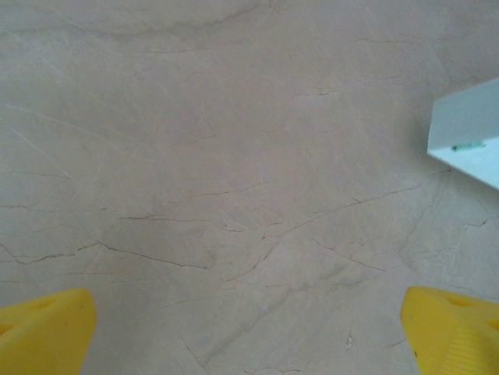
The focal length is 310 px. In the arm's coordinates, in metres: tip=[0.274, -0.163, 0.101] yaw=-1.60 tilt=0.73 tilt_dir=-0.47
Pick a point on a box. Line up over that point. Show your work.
Box: at (468, 130)
Spot straight below the gripper: (193, 279)
Error right in the picture ≈ 0.159 m
Error up in the picture ≈ 0.088 m
Picture right, in the arm's axes = (cos(yaw), sin(yaw)) = (cos(-1.60), sin(-1.60)) = (-0.029, -1.000)
Picture up, in the arm's axes = (-sin(yaw), cos(yaw)) = (1.000, -0.029)
Move = error right * picture right + error up * picture up = 0.159 * (-0.029, -1.000) + 0.088 * (1.000, -0.029) = (0.083, -0.162) m
Goal = tip + move = (0.274, -0.163) + (0.083, -0.162) = (0.357, -0.325) m
Distance to move = sqrt(0.083^2 + (-0.162)^2) = 0.182 m
Already lined up (within 0.02 m)? 0.182 >= 0.02, so no
